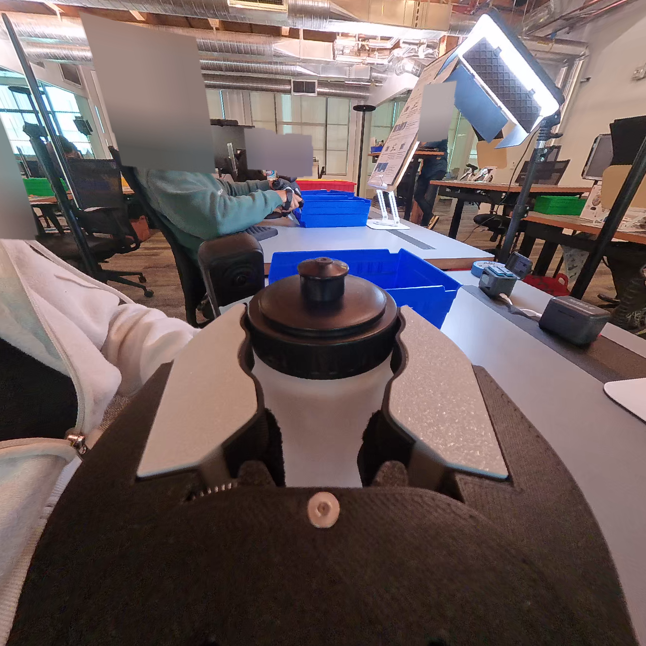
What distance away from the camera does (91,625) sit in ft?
0.123

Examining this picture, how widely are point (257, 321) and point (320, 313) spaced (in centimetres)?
2.6

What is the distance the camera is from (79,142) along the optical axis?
4.795 meters

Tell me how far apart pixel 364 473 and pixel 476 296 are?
53.2 centimetres

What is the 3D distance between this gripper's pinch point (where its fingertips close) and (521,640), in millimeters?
123

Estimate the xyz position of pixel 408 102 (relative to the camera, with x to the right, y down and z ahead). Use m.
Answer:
(0.343, -0.882, 1.084)

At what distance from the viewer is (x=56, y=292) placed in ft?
0.835

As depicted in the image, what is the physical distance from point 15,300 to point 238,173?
336.1 centimetres

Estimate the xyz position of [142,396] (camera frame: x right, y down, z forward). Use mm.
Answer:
(-51, 21, 77)

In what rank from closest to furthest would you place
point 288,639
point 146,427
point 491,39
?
point 288,639 → point 146,427 → point 491,39

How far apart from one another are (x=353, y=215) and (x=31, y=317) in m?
1.104

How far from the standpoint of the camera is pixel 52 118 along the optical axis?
490.6 centimetres

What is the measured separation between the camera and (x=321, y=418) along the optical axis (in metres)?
0.261

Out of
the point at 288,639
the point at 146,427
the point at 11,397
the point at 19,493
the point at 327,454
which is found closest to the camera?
the point at 288,639

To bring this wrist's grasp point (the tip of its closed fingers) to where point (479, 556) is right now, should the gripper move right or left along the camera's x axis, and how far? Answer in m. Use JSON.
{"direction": "right", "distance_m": 0.027}

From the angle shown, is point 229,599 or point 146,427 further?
point 146,427

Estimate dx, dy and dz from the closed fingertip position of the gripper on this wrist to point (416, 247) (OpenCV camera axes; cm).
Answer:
(29.9, -23.4, 72.1)

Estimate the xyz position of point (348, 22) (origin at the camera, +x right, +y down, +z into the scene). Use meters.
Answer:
(0.338, -3.954, 3.560)

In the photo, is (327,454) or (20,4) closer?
(327,454)

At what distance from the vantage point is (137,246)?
2.236 meters

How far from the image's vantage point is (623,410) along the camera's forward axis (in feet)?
1.107

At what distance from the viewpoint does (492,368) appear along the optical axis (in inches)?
15.83

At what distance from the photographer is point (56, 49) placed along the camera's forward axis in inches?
166.31

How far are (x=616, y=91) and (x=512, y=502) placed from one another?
626.1cm

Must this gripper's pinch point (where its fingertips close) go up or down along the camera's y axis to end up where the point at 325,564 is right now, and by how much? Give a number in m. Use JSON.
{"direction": "down", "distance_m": 0.047}

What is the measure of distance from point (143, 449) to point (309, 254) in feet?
1.680

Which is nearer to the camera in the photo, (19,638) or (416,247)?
(19,638)
